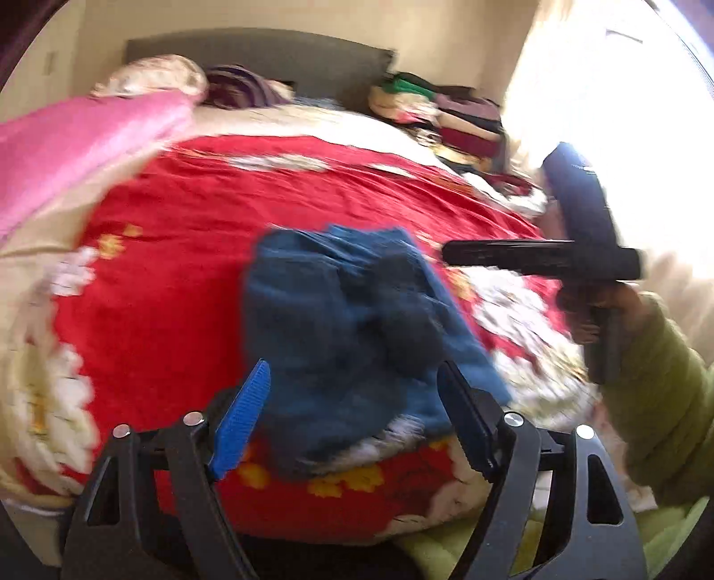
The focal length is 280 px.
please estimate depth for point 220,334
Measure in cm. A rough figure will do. 19 centimetres
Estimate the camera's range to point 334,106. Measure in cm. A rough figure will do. 158 centimetres
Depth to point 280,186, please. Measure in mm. 377 millimetres
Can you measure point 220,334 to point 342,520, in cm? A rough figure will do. 16 centimetres
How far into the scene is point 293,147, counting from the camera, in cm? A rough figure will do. 58 centimetres
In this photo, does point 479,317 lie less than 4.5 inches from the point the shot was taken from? no
